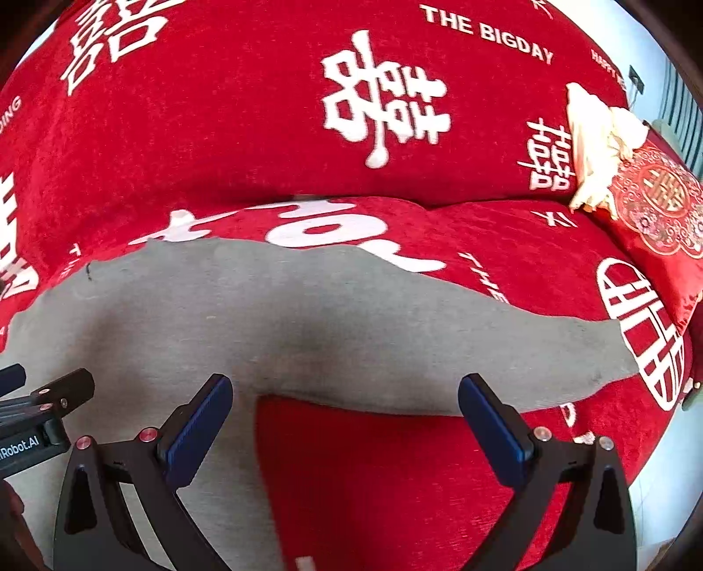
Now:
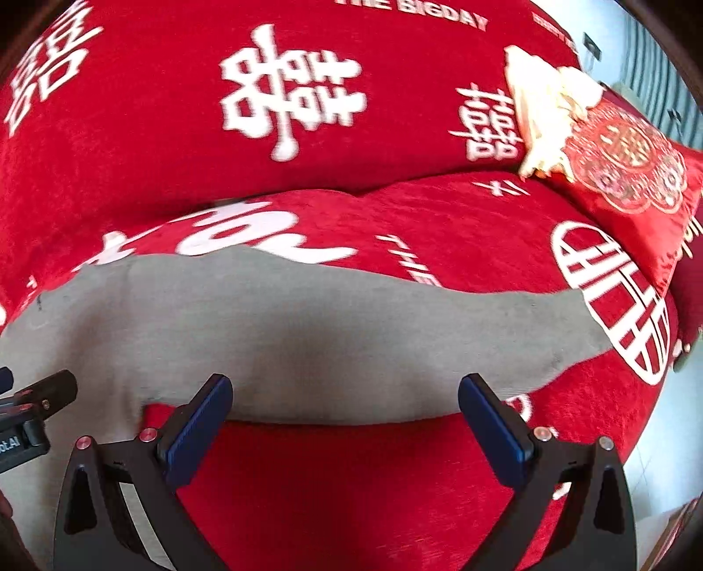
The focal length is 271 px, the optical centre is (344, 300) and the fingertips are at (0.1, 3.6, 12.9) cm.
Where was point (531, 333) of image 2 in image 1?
[581, 353]
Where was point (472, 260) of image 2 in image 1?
[535, 284]
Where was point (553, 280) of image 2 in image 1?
[597, 310]
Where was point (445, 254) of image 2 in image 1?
[512, 276]
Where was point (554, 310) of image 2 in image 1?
[598, 336]
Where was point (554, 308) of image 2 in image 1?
[598, 334]
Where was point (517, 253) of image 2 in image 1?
[570, 282]
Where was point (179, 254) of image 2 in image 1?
[269, 243]
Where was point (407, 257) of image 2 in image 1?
[483, 275]
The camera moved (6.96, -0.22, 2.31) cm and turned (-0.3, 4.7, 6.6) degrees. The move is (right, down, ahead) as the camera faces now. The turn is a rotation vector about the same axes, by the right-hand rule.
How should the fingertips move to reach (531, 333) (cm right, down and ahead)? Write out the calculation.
Match in image 1: (581, 353)
Lens distortion: too large to triangulate
Estimated depth ≈ 18.8 cm
Right of the camera ≈ 15.8 cm
Down from the camera ≈ 2.8 cm
Offset = (right, down, depth) − fingertips = (15.8, 2.8, 18.8) − (0.1, 3.6, 12.9) = (15.7, -0.8, 5.9) cm
Would the fingertips close on that exact spot? no
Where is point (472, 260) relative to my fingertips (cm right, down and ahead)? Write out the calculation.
Match in image 1: (535, 284)
Lens distortion: too large to triangulate
Estimated depth ≈ 26.7 cm
Right of the camera ≈ 13.9 cm
Down from the camera ≈ -4.3 cm
Offset = (right, down, depth) − fingertips = (13.9, -4.3, 26.7) − (0.1, 3.6, 12.9) = (13.8, -7.9, 13.8) cm
Would the fingertips close on that exact spot? no
